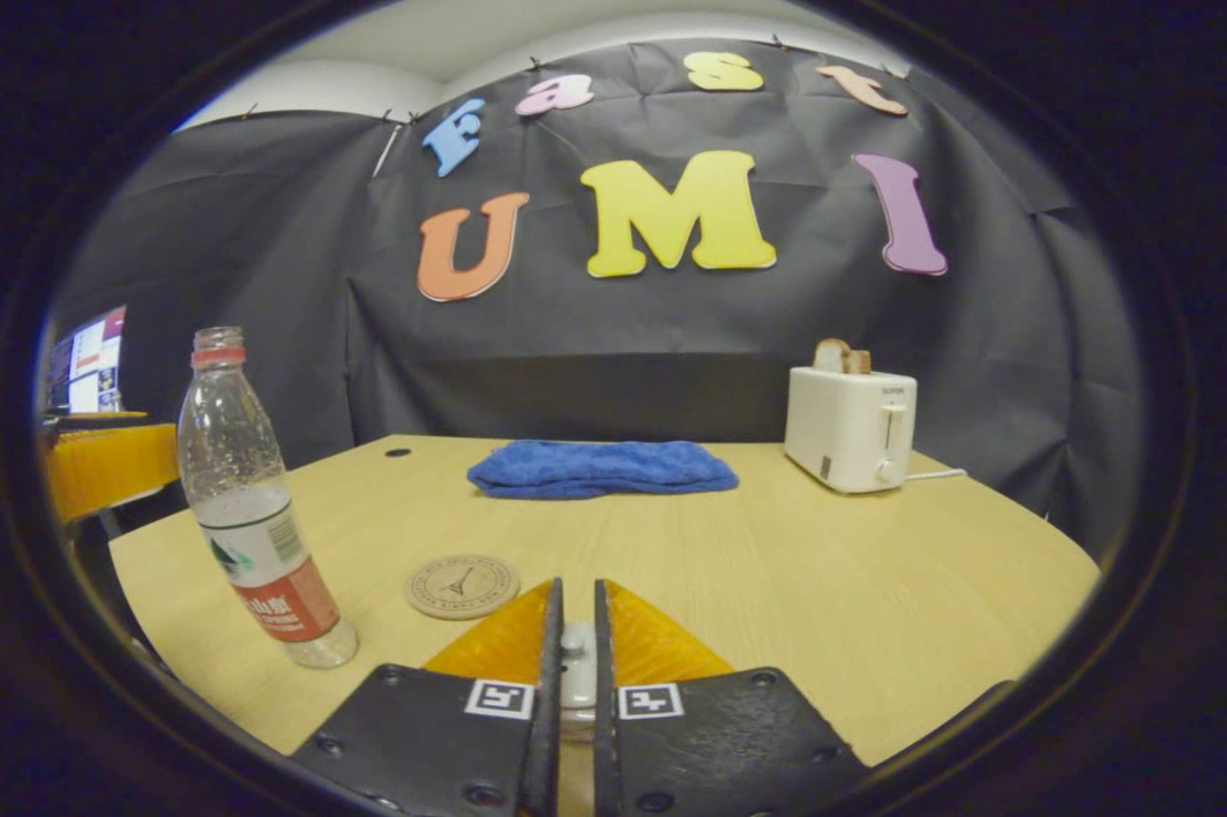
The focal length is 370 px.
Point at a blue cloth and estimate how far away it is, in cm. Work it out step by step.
Location: (531, 469)
Edges: (469, 470), (731, 470)
Size in the image = 731 - 469 = 262 px
Real size ~ 34.9 cm
Distance = focal length * real size / size in the image = 370 * 34.9 / 262 = 49.3 cm
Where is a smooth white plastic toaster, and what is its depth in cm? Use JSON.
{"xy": [848, 411], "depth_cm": 36.2}
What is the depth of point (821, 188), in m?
0.46
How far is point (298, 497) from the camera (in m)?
0.42
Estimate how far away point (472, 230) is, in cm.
77.0
